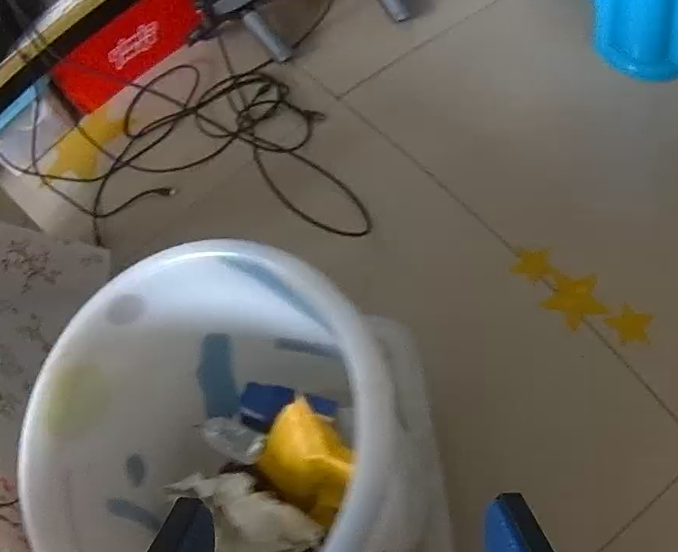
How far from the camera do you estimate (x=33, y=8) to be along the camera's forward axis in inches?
27.04

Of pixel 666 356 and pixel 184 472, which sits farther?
pixel 666 356

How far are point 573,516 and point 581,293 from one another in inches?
8.40

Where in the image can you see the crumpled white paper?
(257,511)

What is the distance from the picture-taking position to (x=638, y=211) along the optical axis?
521 millimetres

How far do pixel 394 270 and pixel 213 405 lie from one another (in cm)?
27.3

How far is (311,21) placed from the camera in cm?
82.0

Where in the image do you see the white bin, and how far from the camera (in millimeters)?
(93, 435), 277 millimeters

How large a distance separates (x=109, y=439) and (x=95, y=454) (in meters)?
0.01

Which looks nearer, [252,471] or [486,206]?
[252,471]

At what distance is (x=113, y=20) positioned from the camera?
0.78 m

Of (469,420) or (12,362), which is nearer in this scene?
(12,362)

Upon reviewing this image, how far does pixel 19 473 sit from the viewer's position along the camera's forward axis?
9.50 inches

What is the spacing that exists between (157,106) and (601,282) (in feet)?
2.29

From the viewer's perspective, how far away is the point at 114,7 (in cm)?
77.4

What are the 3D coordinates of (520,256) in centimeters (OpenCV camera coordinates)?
(18.3, -2.3, 53.6)

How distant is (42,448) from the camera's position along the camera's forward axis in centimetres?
24.8

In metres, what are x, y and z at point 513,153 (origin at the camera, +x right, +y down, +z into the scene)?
(0.197, -0.144, 0.596)

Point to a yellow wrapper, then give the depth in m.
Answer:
(306,450), 0.258 m

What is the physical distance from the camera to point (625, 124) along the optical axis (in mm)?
577
